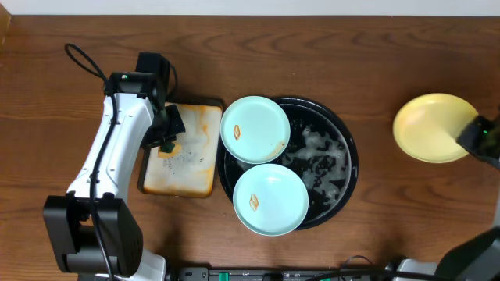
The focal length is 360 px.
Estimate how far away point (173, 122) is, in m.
0.74
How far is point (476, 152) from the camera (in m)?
0.70
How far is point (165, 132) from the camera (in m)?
0.71
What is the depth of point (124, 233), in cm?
44.1
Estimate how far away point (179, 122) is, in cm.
73.8
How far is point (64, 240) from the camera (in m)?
0.44
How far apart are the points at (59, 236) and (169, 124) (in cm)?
33.1
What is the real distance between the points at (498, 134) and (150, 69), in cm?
58.4
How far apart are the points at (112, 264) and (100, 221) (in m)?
0.07
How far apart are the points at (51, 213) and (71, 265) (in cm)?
8.2
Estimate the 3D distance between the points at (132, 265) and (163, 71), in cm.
35.1
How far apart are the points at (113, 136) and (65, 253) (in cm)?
15.9
